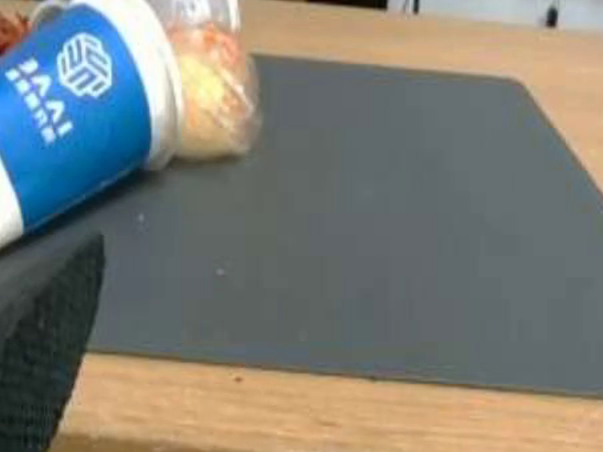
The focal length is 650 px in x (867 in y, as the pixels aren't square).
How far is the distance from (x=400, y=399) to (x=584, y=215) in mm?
184

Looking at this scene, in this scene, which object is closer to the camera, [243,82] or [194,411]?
[194,411]

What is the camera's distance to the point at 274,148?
16.49 inches

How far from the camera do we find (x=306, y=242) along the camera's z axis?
12.86 inches

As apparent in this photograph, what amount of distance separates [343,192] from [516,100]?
22.5cm

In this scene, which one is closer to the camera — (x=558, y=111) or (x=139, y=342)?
(x=139, y=342)

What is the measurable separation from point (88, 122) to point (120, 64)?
1.12 inches

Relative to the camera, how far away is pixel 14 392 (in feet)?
0.289

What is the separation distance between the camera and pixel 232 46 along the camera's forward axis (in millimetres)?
395

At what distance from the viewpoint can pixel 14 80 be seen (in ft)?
0.990

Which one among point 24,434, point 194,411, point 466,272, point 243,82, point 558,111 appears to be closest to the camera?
point 24,434

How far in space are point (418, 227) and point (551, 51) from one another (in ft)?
1.326

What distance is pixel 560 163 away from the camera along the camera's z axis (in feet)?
1.396

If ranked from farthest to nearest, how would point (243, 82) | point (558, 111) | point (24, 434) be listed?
point (558, 111)
point (243, 82)
point (24, 434)

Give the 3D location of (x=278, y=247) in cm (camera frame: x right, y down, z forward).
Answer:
(-1.2, 0.8, 32.1)

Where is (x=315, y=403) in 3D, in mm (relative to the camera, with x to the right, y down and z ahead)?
(5, 49, 237)

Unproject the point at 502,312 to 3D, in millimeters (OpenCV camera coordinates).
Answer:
(89, 29, 285)

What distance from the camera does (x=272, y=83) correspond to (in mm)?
531

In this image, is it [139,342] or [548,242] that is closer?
[139,342]

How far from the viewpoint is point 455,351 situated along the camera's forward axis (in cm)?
26.3

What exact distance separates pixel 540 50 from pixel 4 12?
1.853 ft

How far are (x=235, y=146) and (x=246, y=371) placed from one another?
166 mm

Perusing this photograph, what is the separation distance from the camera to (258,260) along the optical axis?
0.311 metres
